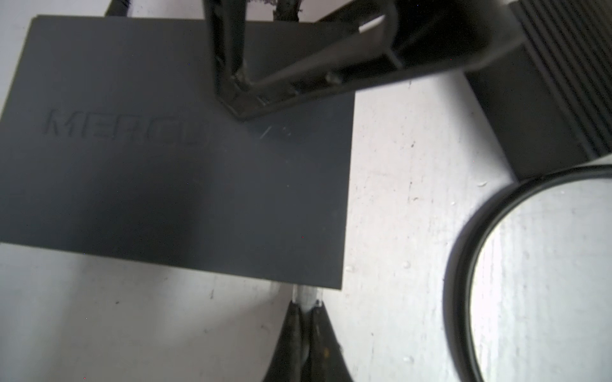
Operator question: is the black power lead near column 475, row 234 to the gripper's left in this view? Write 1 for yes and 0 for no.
0
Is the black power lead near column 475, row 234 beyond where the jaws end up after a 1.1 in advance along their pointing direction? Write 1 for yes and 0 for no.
0
